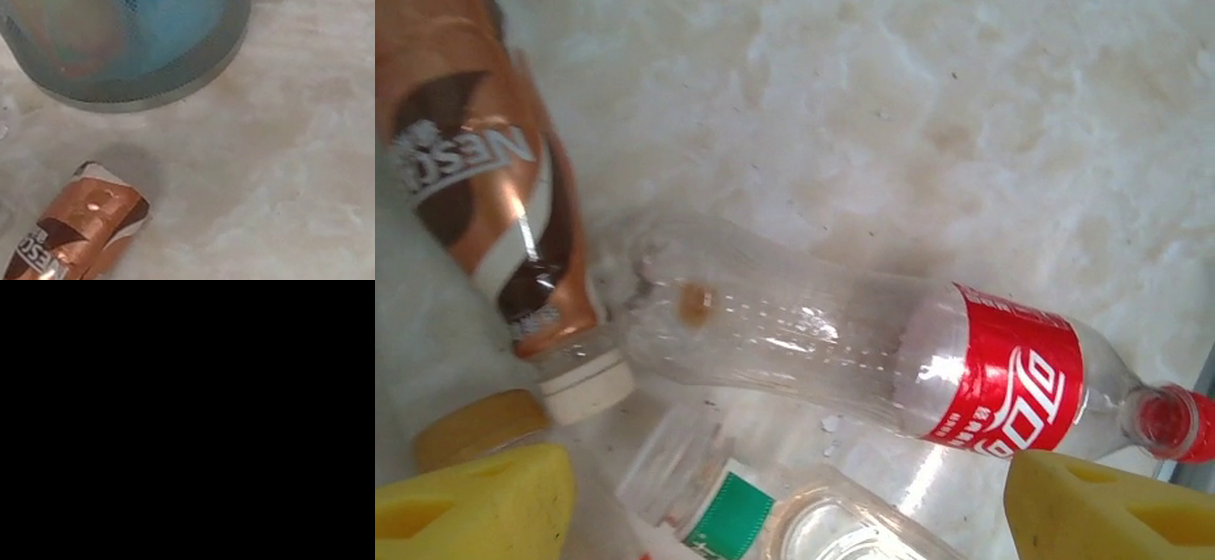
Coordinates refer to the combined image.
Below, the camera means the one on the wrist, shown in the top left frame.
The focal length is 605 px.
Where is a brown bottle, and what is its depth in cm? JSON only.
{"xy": [72, 248], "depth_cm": 36.4}
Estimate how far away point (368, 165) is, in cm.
43.5
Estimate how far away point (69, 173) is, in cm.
45.9
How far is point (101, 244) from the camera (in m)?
0.37
